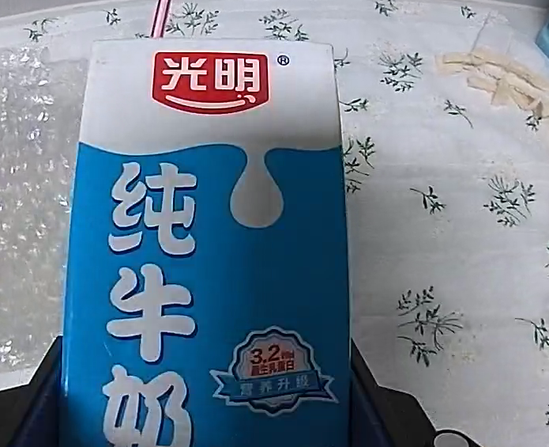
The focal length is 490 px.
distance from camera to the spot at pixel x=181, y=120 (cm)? Close to 11.2cm.
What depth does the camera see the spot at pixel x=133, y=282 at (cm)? Roughly 10.0cm.
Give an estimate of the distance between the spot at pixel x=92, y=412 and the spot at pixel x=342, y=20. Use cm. Just about 37.1cm.
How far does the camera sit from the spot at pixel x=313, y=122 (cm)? About 11.5cm from the camera.
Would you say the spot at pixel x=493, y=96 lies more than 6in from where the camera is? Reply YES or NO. YES
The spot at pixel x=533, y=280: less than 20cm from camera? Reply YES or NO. NO
